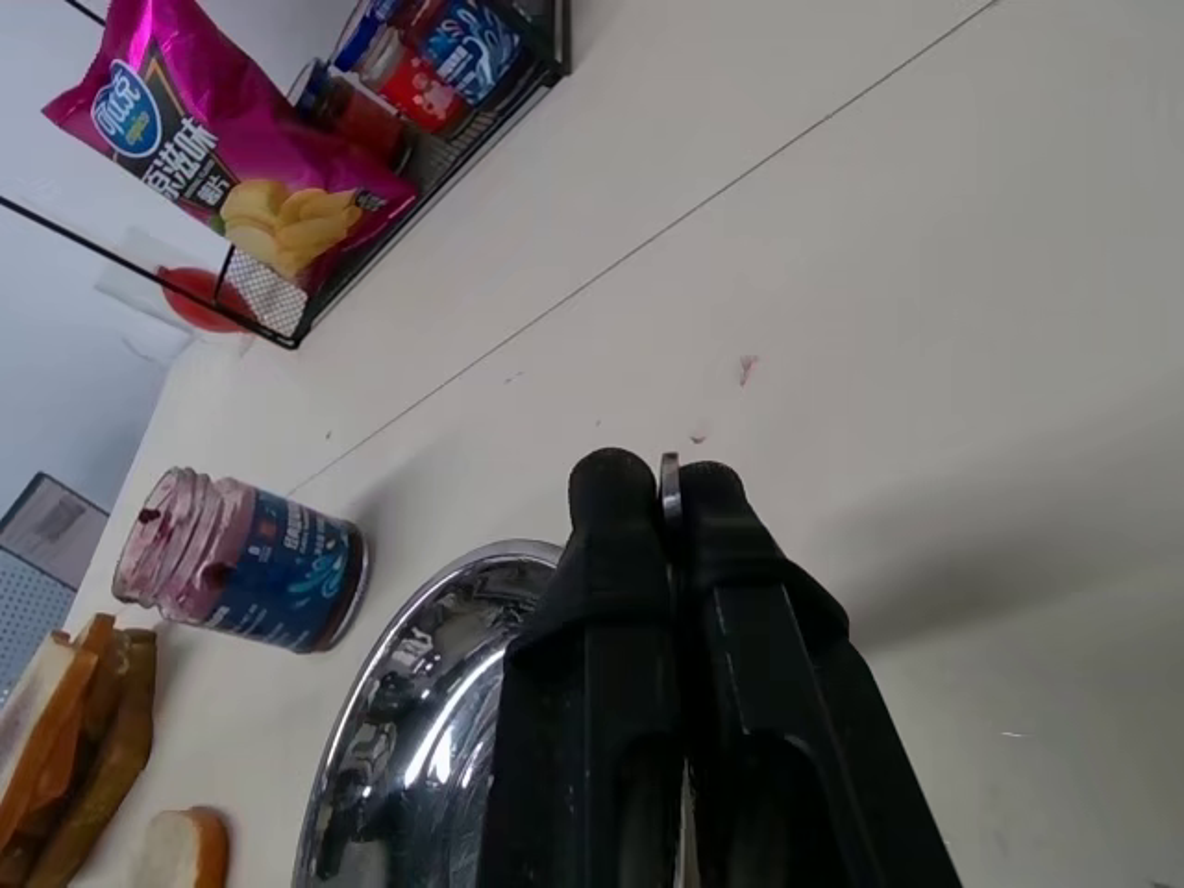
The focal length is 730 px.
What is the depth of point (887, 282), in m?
0.169
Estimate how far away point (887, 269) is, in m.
0.170
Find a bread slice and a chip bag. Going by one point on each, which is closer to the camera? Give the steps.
Bread slice: at (187, 842), depth ≈ 29.1 cm
Chip bag: at (174, 102), depth ≈ 40.8 cm
Depths: 29.1 < 40.8
Answer: bread slice
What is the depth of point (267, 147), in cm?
42.7
